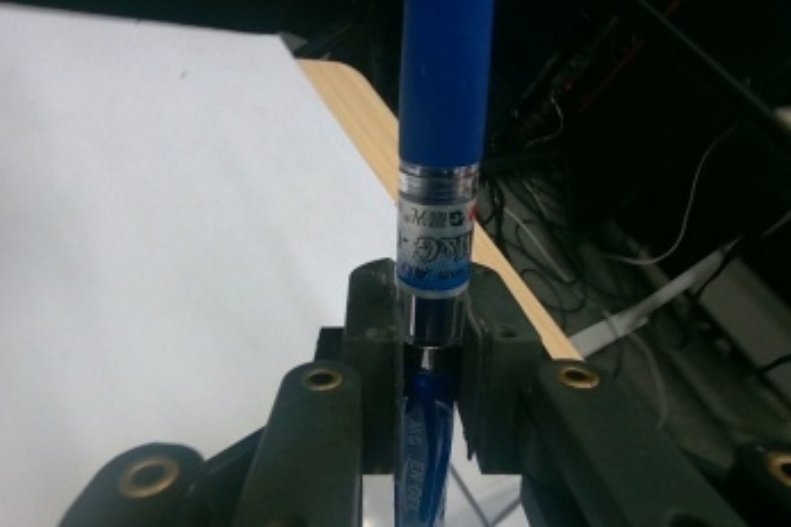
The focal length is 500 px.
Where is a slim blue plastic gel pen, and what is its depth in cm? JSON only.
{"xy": [447, 30], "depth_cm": 6.7}
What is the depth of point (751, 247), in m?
1.26
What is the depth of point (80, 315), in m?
0.22
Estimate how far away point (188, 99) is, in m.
0.34
